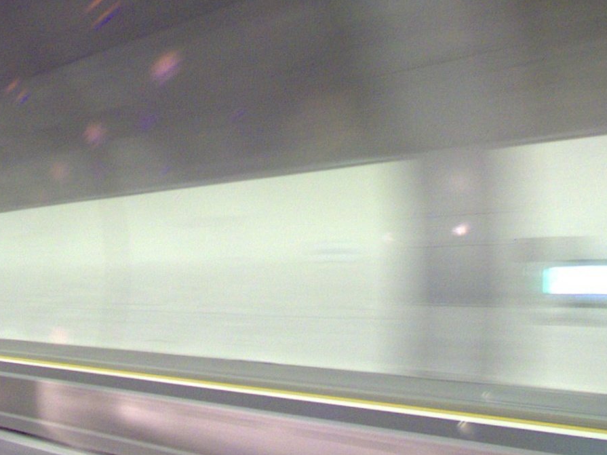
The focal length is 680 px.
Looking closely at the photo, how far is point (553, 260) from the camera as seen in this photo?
8.93 m

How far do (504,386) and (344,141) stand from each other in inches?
156

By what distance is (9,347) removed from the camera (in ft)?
43.7

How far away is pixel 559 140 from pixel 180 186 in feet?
20.5

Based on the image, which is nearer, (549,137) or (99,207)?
(549,137)

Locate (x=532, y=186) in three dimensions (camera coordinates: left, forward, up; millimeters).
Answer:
(-2807, 9078, 485)

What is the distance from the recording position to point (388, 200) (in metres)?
10.1

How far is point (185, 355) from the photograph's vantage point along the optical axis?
1169 cm

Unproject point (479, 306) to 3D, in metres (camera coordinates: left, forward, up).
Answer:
(-2.28, 9.35, -1.02)

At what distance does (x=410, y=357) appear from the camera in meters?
9.59

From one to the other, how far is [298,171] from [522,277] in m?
3.63

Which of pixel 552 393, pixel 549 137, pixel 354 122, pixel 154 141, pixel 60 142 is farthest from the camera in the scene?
pixel 60 142

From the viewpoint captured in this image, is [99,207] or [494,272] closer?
[494,272]

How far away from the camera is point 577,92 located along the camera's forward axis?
8.60 m

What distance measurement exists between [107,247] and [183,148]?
10.1 ft

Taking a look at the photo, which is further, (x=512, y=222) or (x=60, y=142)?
(x=60, y=142)

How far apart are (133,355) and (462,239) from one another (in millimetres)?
5966

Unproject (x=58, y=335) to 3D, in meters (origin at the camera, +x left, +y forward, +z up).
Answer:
(5.26, 13.88, -2.25)

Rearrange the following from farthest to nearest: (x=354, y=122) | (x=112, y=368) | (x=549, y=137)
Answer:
(x=112, y=368), (x=354, y=122), (x=549, y=137)

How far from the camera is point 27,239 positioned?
48.9 feet

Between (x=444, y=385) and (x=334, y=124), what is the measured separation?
12.9 ft

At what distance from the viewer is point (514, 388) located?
8.60 metres

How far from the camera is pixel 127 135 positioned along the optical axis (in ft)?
40.4
